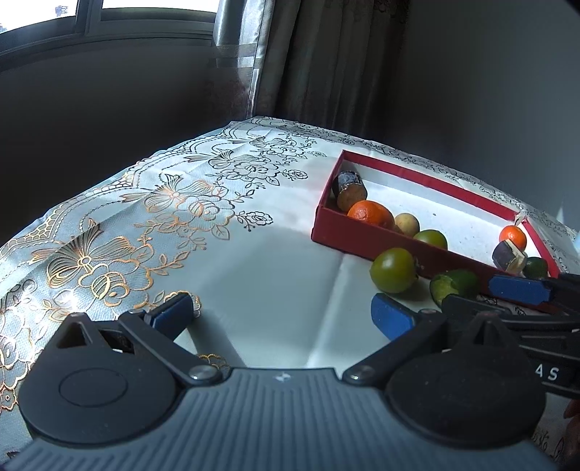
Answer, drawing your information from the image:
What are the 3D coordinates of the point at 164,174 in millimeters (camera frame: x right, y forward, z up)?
(-139, 293, 65)

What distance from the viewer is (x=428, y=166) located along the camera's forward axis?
509 millimetres

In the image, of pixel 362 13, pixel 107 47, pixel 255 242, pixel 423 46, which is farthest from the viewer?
pixel 423 46

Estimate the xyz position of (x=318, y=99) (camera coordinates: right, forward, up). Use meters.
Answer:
(0.112, 0.755, 0.402)

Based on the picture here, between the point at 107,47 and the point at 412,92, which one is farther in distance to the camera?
the point at 412,92

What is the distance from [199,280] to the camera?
6.77 inches

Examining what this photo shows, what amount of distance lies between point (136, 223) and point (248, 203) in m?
0.109

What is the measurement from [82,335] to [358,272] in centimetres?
18.8

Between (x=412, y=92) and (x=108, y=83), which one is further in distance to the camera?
(x=412, y=92)

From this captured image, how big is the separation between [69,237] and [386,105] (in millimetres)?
1332

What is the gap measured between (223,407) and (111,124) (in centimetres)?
71.3

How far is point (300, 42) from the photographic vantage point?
582 millimetres

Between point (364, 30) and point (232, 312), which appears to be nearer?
point (232, 312)

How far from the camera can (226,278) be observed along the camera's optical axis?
17.7cm

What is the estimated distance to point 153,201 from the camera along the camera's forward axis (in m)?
0.242

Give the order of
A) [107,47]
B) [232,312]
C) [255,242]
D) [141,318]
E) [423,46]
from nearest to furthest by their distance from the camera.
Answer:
[141,318] → [232,312] → [255,242] → [107,47] → [423,46]

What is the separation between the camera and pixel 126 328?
0.263 ft

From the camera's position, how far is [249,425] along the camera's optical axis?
1.72 inches

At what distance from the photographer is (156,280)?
0.538 ft

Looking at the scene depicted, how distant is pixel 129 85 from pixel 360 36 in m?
0.740

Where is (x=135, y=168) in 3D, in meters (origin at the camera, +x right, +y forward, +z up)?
(-0.186, 0.302, 0.079)

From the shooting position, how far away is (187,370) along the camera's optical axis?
62mm
